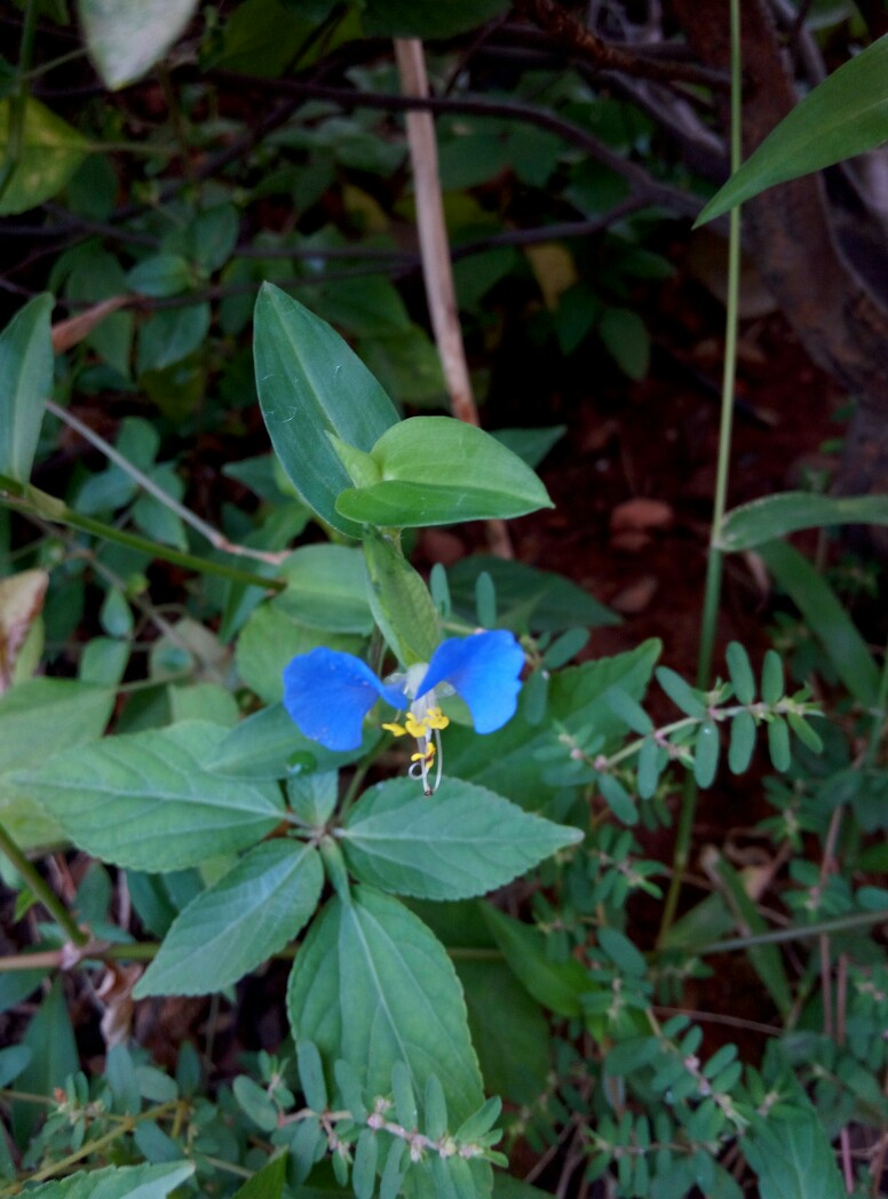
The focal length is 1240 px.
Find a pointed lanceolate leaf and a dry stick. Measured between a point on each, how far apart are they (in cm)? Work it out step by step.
Pointed lanceolate leaf: at (151, 800), depth ≈ 14.3 cm
Dry stick: at (438, 253), depth ≈ 19.4 cm
Difference across the image ≈ 8.4 cm
Depth difference = 19.4 - 14.3 = 5.1 cm
Distance = sqrt(difference across the image^2 + depth difference^2) = sqrt(8.4^2 + 5.1^2) = 9.8 cm
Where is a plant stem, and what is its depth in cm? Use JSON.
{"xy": [158, 491], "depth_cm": 17.8}
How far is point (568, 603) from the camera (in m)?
0.199
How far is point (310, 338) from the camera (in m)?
0.122
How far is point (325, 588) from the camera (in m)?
0.160
